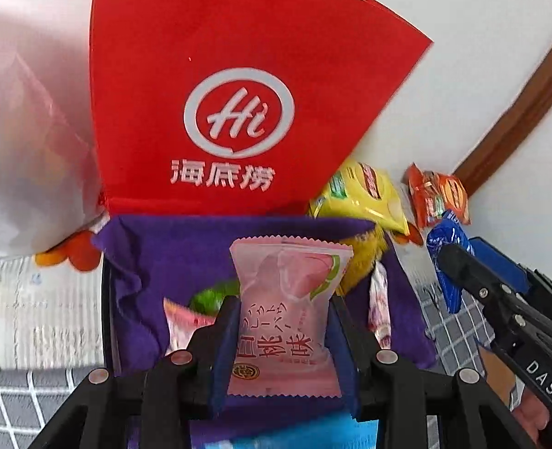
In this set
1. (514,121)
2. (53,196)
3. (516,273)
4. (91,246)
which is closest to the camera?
(516,273)

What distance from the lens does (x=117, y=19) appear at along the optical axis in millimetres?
111

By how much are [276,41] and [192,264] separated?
0.722ft

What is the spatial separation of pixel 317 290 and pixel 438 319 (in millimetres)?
345

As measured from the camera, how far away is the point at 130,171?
21.9 centimetres

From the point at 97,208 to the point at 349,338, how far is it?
292 mm

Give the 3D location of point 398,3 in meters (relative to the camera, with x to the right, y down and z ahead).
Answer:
(0.145, -0.269, 0.238)

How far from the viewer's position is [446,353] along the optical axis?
1.056ft

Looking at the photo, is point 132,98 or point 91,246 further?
point 91,246

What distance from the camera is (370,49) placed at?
0.16 meters

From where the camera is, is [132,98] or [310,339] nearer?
[310,339]

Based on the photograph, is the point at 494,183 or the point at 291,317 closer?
the point at 291,317

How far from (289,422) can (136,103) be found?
267 mm

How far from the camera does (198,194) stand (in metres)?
0.26

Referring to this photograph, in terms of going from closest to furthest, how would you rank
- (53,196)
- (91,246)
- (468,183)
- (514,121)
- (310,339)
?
(310,339) → (53,196) → (91,246) → (514,121) → (468,183)

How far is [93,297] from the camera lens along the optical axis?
0.23 meters

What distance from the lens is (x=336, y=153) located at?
253 mm

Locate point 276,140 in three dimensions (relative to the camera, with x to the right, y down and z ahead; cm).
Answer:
(0.0, -7.0, 22.9)

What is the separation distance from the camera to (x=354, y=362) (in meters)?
0.08

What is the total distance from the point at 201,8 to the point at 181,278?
9.24 inches

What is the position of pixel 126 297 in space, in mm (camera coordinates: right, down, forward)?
(-134, 64, 222)

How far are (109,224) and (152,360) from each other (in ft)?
0.43

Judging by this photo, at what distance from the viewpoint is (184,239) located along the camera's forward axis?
0.935ft
